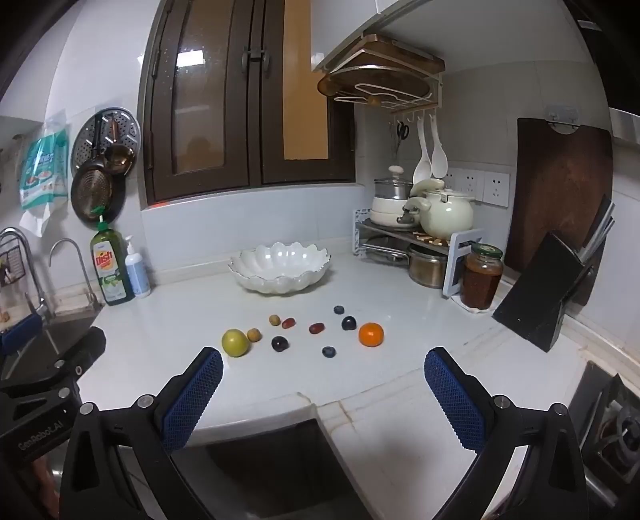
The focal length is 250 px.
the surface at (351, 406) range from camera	30.9 centimetres.
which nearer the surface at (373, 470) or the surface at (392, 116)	The surface at (373, 470).
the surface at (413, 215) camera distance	69.2 centimetres.
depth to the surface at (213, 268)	74.9 centimetres.
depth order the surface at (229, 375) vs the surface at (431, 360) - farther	The surface at (229, 375).
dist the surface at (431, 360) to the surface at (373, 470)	22.0 centimetres.
